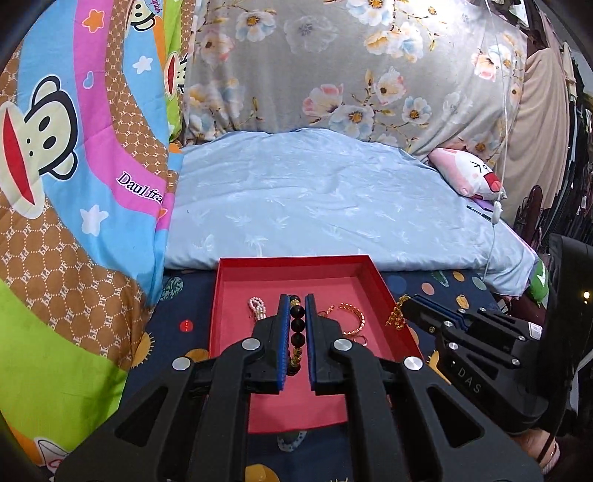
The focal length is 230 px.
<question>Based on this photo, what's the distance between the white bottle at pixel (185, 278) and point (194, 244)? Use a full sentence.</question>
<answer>This photo doesn't show any white bottle.</answer>
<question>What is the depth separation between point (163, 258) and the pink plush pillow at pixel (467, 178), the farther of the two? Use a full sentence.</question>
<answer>Seen from the camera, the pink plush pillow at pixel (467, 178) lies further off than point (163, 258) by about 18.4 inches.</answer>
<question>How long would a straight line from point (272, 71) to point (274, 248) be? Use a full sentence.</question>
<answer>The distance of point (272, 71) from point (274, 248) is about 32.8 inches.</answer>
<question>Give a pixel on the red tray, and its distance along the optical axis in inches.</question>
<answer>(293, 263), 13.7 inches</answer>
